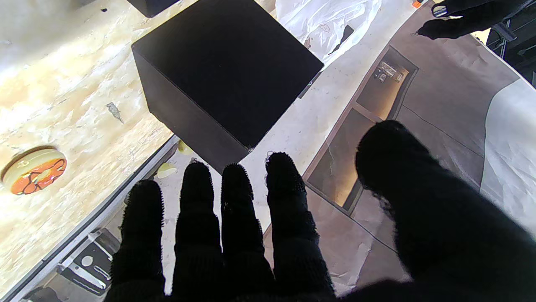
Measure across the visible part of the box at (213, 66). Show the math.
Real size ≈ 14.2 cm
Edges: (164, 22), (275, 122)
Apparent size = √((275 − 164)² + (122 − 22)²) = 149 px
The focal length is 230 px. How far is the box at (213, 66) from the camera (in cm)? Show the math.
Distance = focal length × real size ÷ apparent size = 230 × 14.2 ÷ 149 = 21.9 cm
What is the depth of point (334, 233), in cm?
55.5
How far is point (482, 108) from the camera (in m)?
0.83
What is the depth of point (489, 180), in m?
0.71
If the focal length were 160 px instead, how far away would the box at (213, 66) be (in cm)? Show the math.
Distance = focal length × real size ÷ apparent size = 160 × 14.2 ÷ 149 = 15.2 cm
